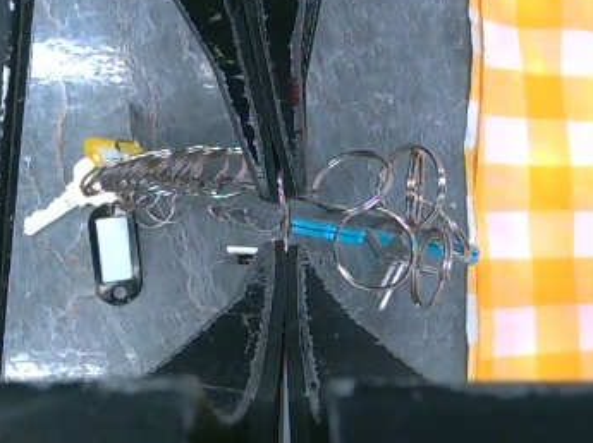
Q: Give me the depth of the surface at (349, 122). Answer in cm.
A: approximately 34.4 centimetres
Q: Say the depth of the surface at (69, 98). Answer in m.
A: approximately 0.318 metres
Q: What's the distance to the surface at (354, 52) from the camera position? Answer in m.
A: approximately 0.345 metres
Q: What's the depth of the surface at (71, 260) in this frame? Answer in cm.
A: approximately 31.7 centimetres
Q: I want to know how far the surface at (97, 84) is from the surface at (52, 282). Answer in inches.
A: approximately 3.8 inches
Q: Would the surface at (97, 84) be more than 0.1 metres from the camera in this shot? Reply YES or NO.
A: YES
